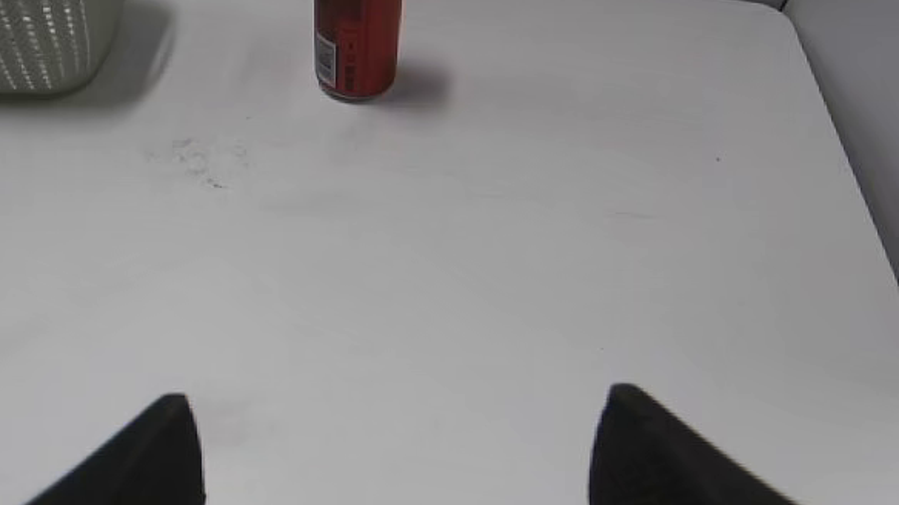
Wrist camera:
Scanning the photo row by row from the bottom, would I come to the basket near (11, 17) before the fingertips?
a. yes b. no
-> b
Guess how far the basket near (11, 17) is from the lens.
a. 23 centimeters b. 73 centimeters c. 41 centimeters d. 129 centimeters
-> c
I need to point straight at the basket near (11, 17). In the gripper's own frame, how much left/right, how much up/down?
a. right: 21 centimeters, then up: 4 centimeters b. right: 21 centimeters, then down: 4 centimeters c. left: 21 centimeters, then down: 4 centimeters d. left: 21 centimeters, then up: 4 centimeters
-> d
